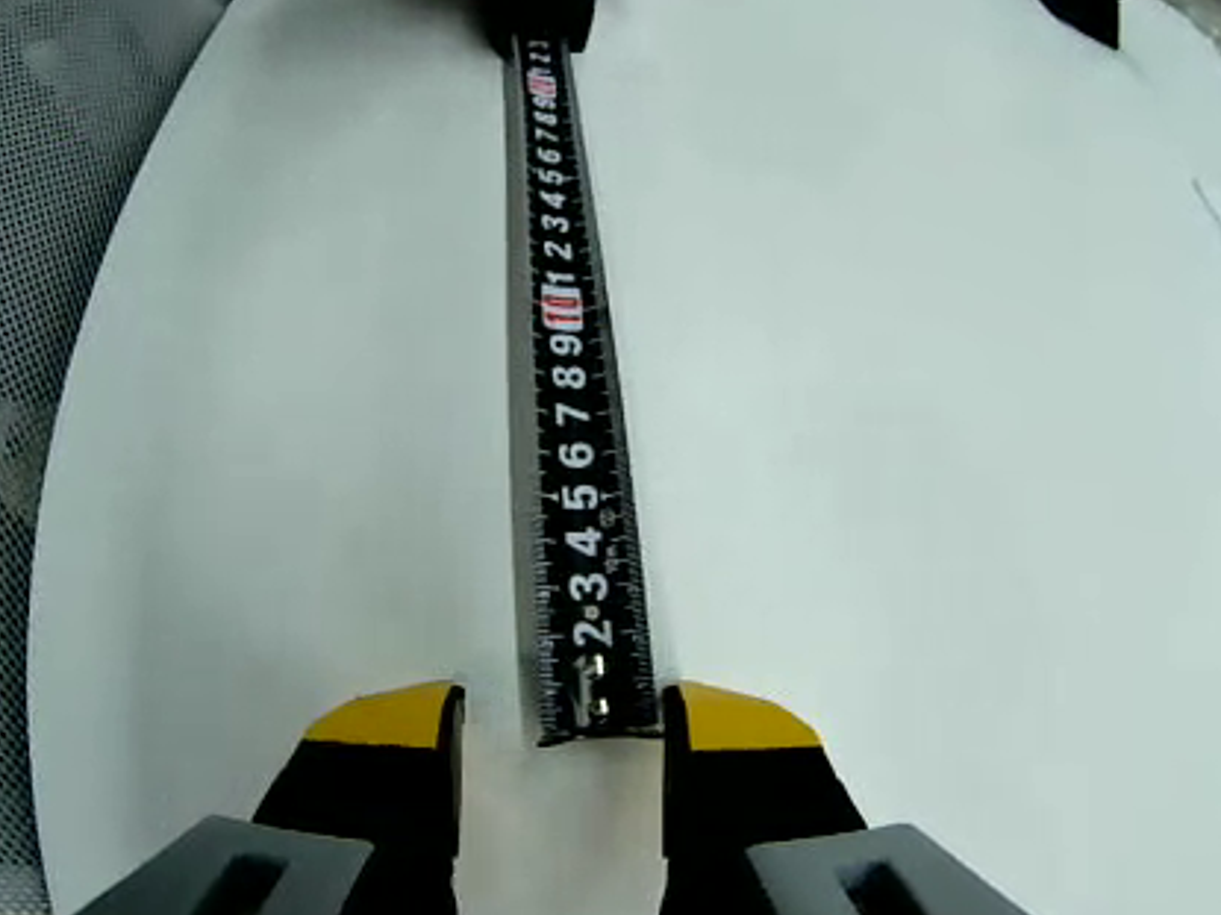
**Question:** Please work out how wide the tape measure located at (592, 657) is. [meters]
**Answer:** Somewhere near 0.025 m.

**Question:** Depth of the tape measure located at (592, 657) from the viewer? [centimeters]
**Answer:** Looks like 12.1 cm.

